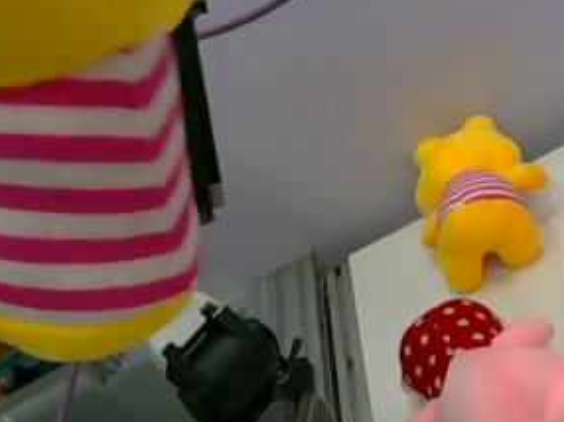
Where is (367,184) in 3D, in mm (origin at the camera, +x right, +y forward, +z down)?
(97, 882, -29)

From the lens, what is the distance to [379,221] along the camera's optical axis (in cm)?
90.6

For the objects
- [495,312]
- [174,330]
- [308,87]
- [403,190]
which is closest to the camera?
[174,330]

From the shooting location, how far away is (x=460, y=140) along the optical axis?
2.589 ft

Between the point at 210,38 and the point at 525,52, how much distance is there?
12.56 inches

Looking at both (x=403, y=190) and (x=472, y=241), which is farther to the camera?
(x=403, y=190)

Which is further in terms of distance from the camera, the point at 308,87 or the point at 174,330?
the point at 308,87

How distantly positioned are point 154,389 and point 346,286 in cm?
25.3

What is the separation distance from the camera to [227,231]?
3.009ft

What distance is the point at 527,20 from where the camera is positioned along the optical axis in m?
0.791

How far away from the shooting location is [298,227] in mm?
912

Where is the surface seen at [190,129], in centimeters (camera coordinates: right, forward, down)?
(-3.4, 29.8, -3.0)

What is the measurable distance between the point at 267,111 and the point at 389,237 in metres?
0.192

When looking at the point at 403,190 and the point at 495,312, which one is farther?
the point at 403,190

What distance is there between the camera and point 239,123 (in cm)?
85.2

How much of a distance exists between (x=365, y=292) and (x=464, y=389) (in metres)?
0.313

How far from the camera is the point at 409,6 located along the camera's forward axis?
788 mm

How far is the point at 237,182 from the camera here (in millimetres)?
886

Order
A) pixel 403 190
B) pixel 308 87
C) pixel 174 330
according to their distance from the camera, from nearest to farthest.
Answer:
pixel 174 330 → pixel 308 87 → pixel 403 190

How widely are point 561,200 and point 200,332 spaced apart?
14.66 inches

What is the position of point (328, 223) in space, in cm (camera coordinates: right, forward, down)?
(5.4, 90.7, 1.6)

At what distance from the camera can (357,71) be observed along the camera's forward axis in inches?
32.33

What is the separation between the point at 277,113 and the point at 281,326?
22.7 centimetres
